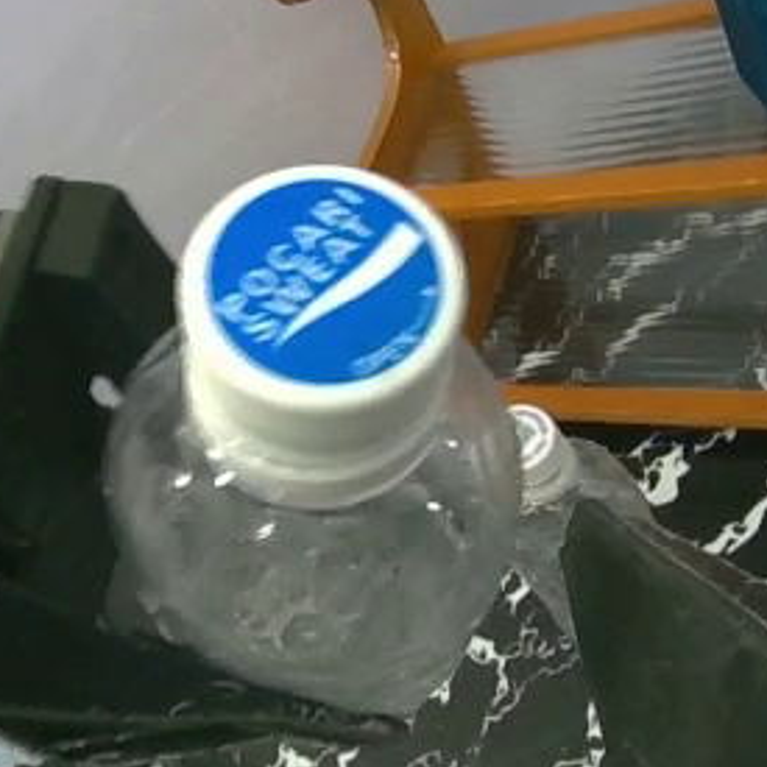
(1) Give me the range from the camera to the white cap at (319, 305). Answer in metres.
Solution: 0.108 metres
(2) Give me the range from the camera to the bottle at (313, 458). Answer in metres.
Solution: 0.114 metres
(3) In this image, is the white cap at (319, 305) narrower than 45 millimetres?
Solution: yes
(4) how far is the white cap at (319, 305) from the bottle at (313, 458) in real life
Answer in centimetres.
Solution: 1.6 centimetres
